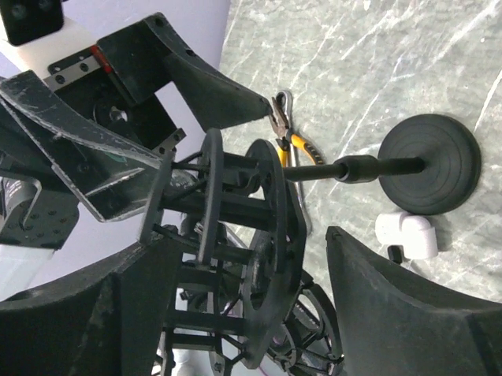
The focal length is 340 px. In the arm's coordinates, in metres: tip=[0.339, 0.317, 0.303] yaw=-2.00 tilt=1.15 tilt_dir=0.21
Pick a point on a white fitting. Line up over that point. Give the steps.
White fitting: pixel (404, 230)
Going straight down, the gripper lands at: (501, 198)
Offset right in the image ≈ -0.079 m
Offset up in the image ≈ -0.038 m
Image right, in the arm's axes = (cos(yaw), sin(yaw)) = (cos(-2.00), sin(-2.00)) = (-0.416, -0.909)
Image up, in the arm's axes = (-sin(yaw), cos(yaw)) = (0.909, -0.416)
Move = offset right × image right + offset up × image up = -0.079 × (-0.416, -0.909) + (-0.038) × (0.909, -0.416) = (-0.002, 0.088) m
Target = tip + move = (0.339, 0.317) + (-0.002, 0.088) = (0.337, 0.405) m
Distance to move = √((-0.002)² + 0.088²) = 0.088 m
Lined up to begin with (within 0.02 m)? 0.088 ≥ 0.02, so no
